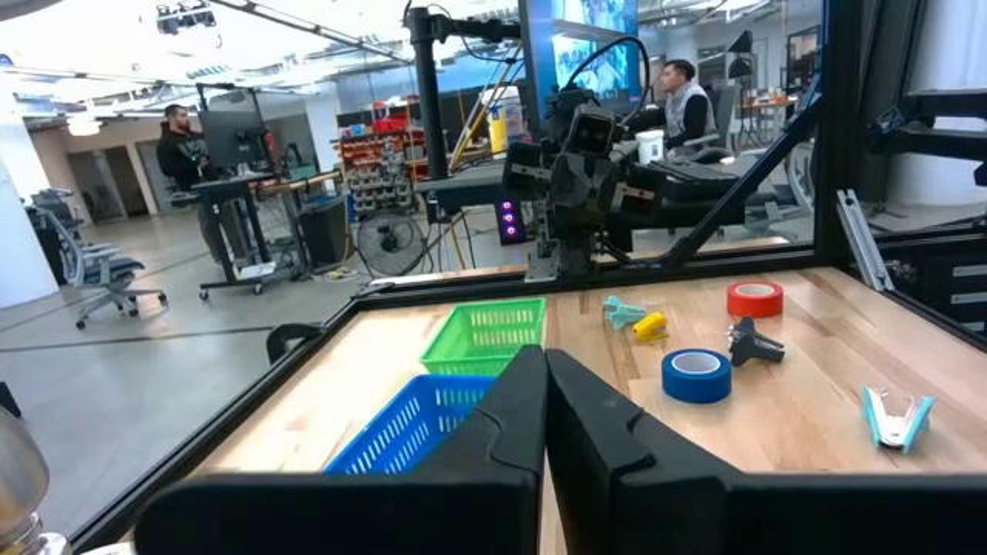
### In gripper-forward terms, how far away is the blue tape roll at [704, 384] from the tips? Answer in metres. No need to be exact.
Roughly 0.22 metres.

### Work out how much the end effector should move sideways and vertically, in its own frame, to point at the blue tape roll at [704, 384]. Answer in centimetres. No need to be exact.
Right by 14 centimetres, then down by 14 centimetres.

